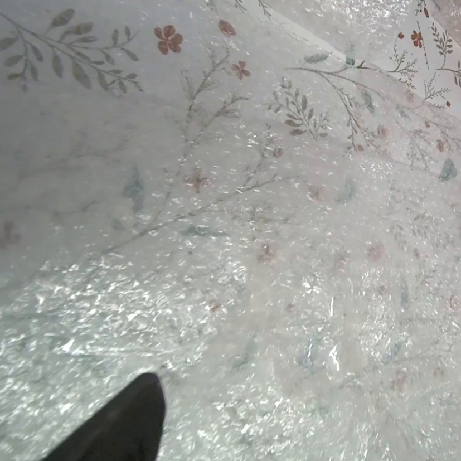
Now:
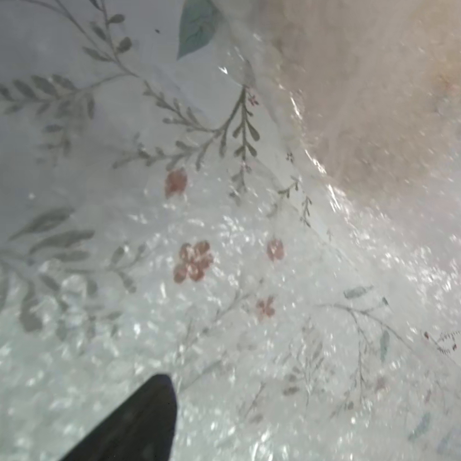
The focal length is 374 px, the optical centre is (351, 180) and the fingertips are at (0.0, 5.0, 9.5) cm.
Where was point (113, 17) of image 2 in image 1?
out of view
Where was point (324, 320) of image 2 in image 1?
[297, 79]
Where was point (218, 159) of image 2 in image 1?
out of view
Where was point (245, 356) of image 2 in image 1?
[243, 104]
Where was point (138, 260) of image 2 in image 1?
[129, 40]
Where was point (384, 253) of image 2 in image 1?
out of view
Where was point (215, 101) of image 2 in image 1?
out of view
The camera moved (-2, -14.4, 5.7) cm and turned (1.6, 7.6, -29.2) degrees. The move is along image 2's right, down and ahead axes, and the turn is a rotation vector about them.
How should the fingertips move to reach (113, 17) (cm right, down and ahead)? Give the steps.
Same point in image 1: out of view, so can't triangulate
Estimated depth ≈ 11.2 cm
Right of the camera ≈ -7.1 cm
Down from the camera ≈ -4.6 cm
Offset = (right, down, depth) − fingertips = (-7.1, -4.6, 11.2) − (0.0, 5.0, 9.5) = (-7.1, -9.6, 1.7) cm
Is that point where the fingertips would close? no
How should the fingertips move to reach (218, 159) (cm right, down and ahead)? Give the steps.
Same point in image 1: out of view, so can't triangulate
Estimated depth ≈ 14.2 cm
Right of the camera = (x − centre x) × depth / focal length = (218 − 351) × 14.2 / 374 = -5.0 cm
Down from the camera = (y − centre y) × depth / focal length = (159 − 180) × 14.2 / 374 = -0.8 cm
Offset = (right, down, depth) − fingertips = (-5.0, -0.8, 14.2) − (0.0, 5.0, 9.5) = (-5.0, -5.8, 4.7) cm
Is that point where the fingertips would close? no
